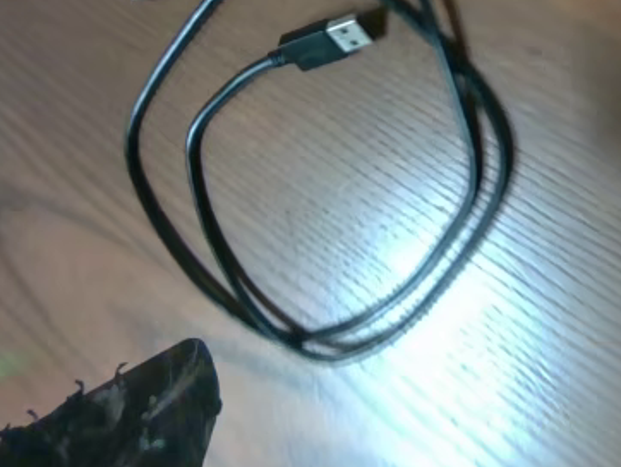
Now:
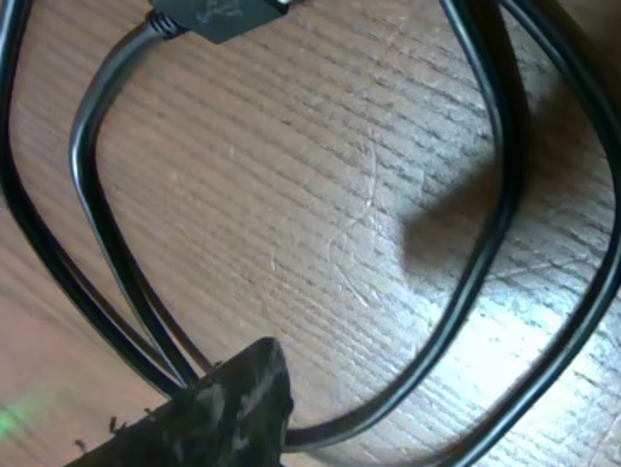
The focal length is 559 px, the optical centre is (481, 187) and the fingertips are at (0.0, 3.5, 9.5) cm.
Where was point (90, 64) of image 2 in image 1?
[217, 78]
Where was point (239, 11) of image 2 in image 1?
[323, 55]
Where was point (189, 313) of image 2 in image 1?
[236, 234]
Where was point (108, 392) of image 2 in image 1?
[152, 297]
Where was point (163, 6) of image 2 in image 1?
[284, 49]
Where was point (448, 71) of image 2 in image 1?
[423, 98]
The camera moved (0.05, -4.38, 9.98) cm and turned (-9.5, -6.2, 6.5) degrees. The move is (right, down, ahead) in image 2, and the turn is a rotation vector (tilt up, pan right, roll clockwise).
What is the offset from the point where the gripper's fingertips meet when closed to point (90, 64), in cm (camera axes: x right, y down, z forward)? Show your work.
Match in image 1: (217, 78)
Lens distortion: small
With the camera's turn undone = (217, 78) rotated by (9.5, 6.2, -6.5) degrees = (263, 13)
Disparity in x = 263 - 90 = 173 px
Pixels from centre = 263 - 481 = -218 px
Depth = (focal length × move right - pixels from centre × move ahead) / disparity = (559 × 0.05 - (-218) × 9.98) / 173 = (27.95 - (-2175.64)) / 173 = 2203.59 / 173 = 12.7 cm
Right of the camera ≈ -9.0 cm
Down from the camera ≈ -2.9 cm
Offset = (right, down, depth) - fingertips = (-9.0, -2.9, 12.7) - (0.0, 3.5, 9.5) = (-9.0, -6.4, 3.2) cm
Would closing now pinch that exact spot? no
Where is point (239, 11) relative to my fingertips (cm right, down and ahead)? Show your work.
Match in image 1: (323, 55)
Lens distortion: small
With the camera's turn undone = (323, 55) rotated by (9.5, 6.2, -6.5) degrees = (361, -26)
Disparity in x = 361 - 239 = 122 px
Pixels from centre = 361 - 481 = -120 px
Depth = (focal length × move right - pixels from centre × move ahead) / disparity = (559 × 0.05 - (-120) × 9.98) / 122 = (27.95 - (-1197.6)) / 122 = 1225.55 / 122 = 10.0 cm
Right of the camera = (x - centre x) × depth / focal length = (239 - 481) × 10.0 / 559 = -4.3 cm
Down from the camera = (y - centre y) × depth / focal length = (11 - 187) × 10.0 / 559 = -3.1 cm
Offset = (right, down, depth) - fingertips = (-4.3, -3.1, 10.0) - (0.0, 3.5, 9.5) = (-4.3, -6.6, 0.5) cm
Would closing now pinch that exact spot? no
